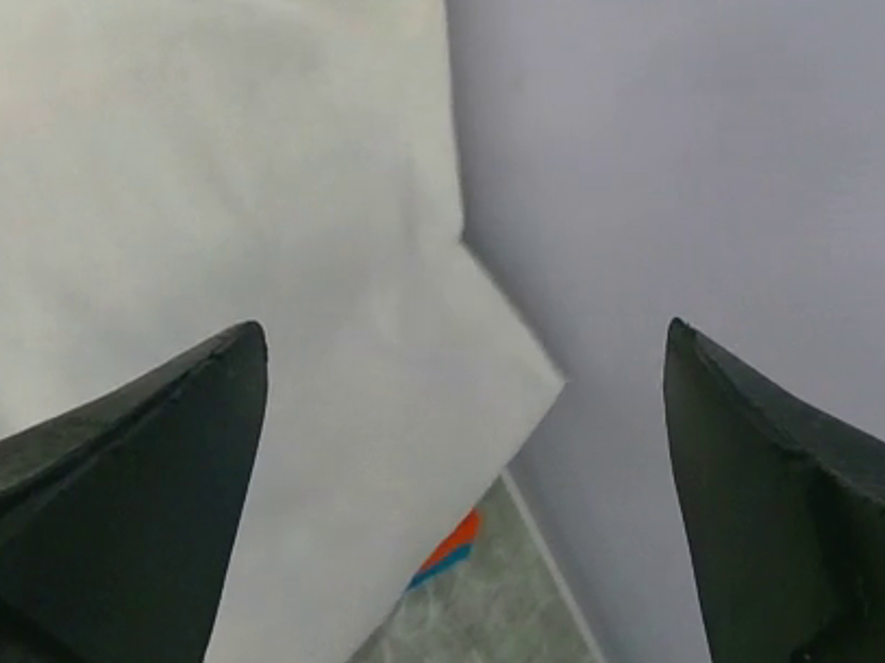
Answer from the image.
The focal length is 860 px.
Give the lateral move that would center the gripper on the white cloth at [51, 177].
Maybe 12.6 cm to the left.
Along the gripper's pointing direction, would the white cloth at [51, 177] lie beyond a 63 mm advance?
Yep.
